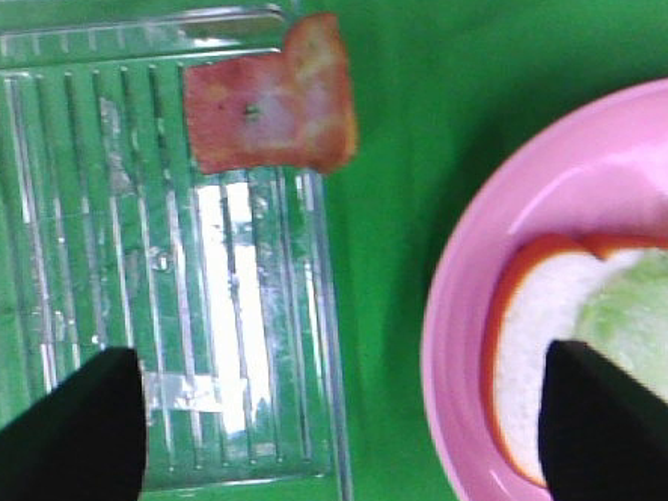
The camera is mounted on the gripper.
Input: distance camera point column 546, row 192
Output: 28.5 cm
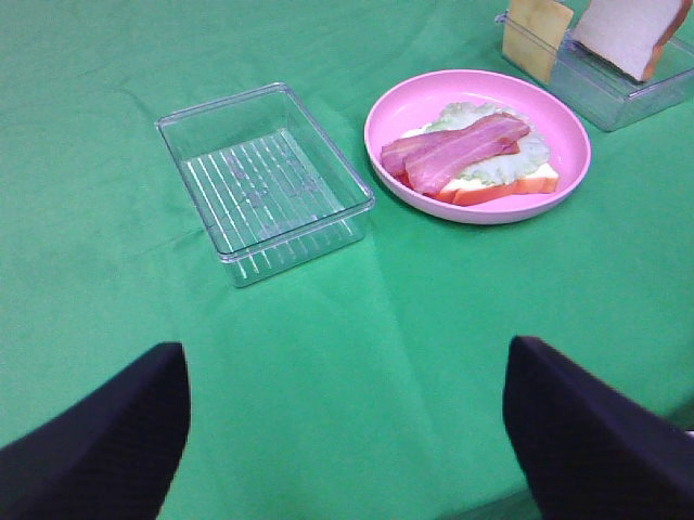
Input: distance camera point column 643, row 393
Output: 37.5 cm
